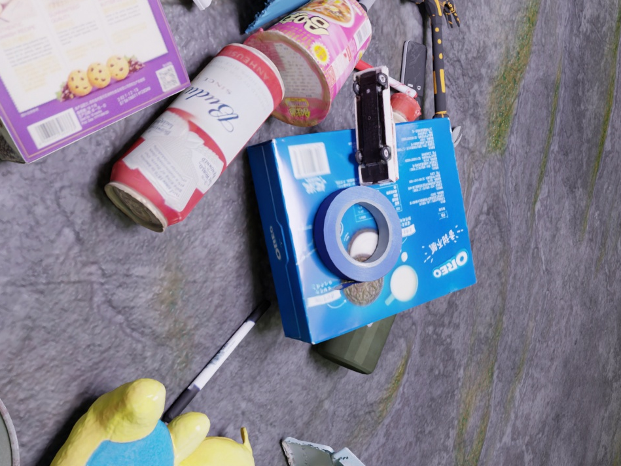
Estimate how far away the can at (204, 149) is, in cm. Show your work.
Edges: (271, 60), (127, 216)
Actual size across the view ≈ 17.5 cm
Apparent size = √((271 − 127)² + (216 − 60)²) = 212 px
Focal length ≈ 600 px
Distance = focal length × actual size ÷ apparent size = 600 × 17.5 ÷ 212 = 49.5 cm
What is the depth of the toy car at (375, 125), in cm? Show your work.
Edges: (368, 69), (378, 184)
Actual size across the view ≈ 11.3 cm
Apparent size = √((378 − 368)² + (184 − 69)²) = 115 px
Distance = focal length × actual size ÷ apparent size = 600 × 11.3 ÷ 115 = 59.0 cm
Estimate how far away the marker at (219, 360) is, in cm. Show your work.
Edges: (269, 301), (164, 422)
Actual size across the view ≈ 15.6 cm
Apparent size = √((269 − 164)² + (422 − 301)²) = 160 px
Distance = focal length × actual size ÷ apparent size = 600 × 15.6 ÷ 160 = 58.5 cm
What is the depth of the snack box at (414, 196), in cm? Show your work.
Edges: (341, 129), (374, 322)
Actual size across the view ≈ 20.7 cm
Apparent size = √((374 − 341)² + (322 − 129)²) = 196 px
Distance = focal length × actual size ÷ apparent size = 600 × 20.7 ÷ 196 = 63.4 cm
